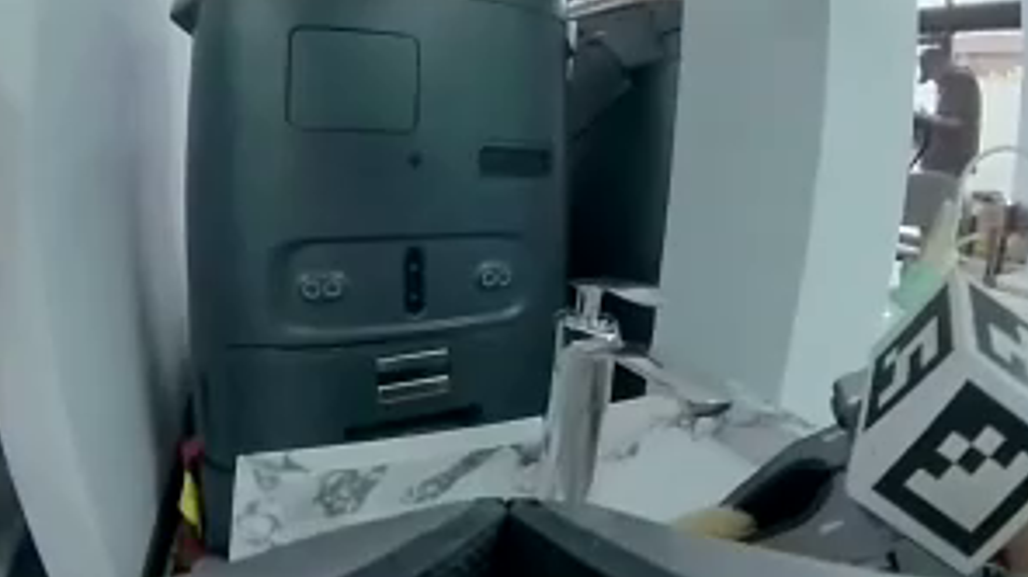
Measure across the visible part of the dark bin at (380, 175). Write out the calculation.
Real size ≈ 51.9 cm
Edge pixels: (185, 209), (567, 195)
Apparent size = sqrt((567 - 185)^2 + (209 - 195)^2) = 382 px
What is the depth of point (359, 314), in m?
0.646
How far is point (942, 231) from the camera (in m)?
0.862
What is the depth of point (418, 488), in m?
0.351
